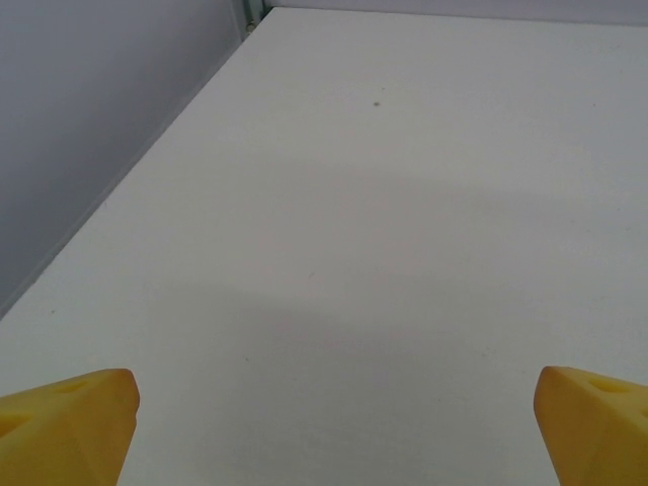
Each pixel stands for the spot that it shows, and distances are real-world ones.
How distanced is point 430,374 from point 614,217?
0.487 feet

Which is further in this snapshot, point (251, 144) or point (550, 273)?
point (251, 144)

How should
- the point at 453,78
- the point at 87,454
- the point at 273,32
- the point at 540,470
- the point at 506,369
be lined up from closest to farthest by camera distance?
1. the point at 87,454
2. the point at 540,470
3. the point at 506,369
4. the point at 453,78
5. the point at 273,32

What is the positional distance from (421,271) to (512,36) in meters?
0.28

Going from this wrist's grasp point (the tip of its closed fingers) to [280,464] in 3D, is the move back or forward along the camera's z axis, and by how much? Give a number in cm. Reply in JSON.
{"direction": "forward", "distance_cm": 6.8}

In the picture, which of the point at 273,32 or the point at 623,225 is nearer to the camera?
the point at 623,225

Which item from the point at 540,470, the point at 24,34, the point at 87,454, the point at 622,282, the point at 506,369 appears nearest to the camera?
the point at 87,454

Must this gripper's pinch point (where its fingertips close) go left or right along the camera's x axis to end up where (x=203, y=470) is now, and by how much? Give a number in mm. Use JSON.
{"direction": "left", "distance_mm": 50}

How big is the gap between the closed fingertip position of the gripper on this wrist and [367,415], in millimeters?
89

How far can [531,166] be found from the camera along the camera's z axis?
256 mm

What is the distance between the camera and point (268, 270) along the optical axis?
0.22 metres

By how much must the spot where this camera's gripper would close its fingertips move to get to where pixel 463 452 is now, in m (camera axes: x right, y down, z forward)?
(0.056, 0.050, 0.067)

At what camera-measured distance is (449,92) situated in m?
0.31

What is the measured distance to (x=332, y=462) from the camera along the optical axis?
161 mm

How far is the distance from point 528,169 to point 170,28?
1.057ft

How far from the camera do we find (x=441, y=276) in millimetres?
210

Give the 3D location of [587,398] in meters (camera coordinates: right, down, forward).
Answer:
(0.051, 0.030, 0.075)

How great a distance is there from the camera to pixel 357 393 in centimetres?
17.7

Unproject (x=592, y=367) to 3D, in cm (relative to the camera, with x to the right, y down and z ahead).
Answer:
(12.2, 5.6, 17.6)

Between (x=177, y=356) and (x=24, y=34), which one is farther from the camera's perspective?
(x=24, y=34)

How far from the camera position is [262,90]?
330 mm

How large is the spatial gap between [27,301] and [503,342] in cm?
25.1

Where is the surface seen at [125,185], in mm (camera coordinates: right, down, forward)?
(-133, -39, 269)

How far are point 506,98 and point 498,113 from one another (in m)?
0.02

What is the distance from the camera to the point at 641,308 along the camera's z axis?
19.2 centimetres

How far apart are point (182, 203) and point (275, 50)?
20.0 cm

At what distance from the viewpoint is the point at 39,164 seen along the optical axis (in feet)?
0.90
